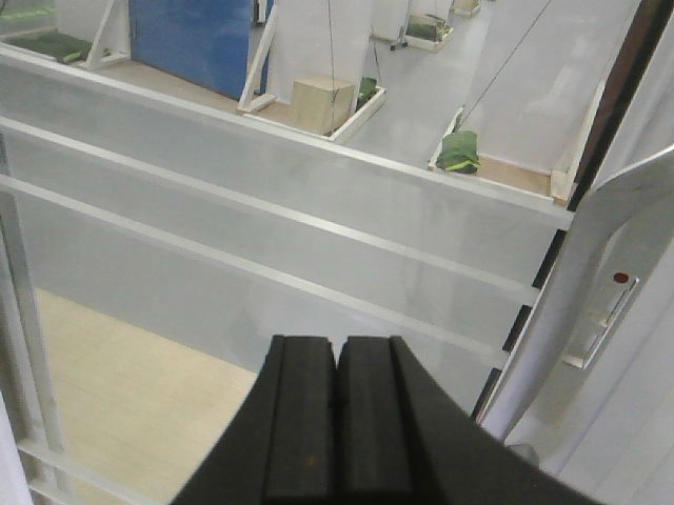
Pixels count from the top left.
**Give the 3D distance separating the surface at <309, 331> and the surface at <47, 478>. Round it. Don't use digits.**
sixty-four centimetres

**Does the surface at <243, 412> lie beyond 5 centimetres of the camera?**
yes

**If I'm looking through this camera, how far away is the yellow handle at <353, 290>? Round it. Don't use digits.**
not in this picture

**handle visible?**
yes

